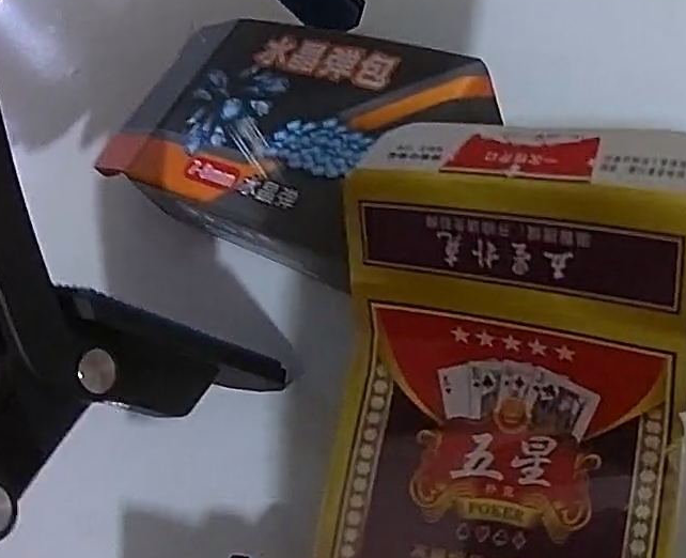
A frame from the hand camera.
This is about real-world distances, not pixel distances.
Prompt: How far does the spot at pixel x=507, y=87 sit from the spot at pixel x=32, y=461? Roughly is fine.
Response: That's roughly 12 cm.

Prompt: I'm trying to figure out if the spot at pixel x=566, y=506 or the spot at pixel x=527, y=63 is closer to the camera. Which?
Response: the spot at pixel x=566, y=506

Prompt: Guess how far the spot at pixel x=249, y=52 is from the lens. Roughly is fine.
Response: The depth is 14 cm.

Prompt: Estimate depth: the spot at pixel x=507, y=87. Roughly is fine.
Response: Roughly 14 cm from the viewpoint.

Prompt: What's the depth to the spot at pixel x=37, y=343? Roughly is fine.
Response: Maybe 9 cm.

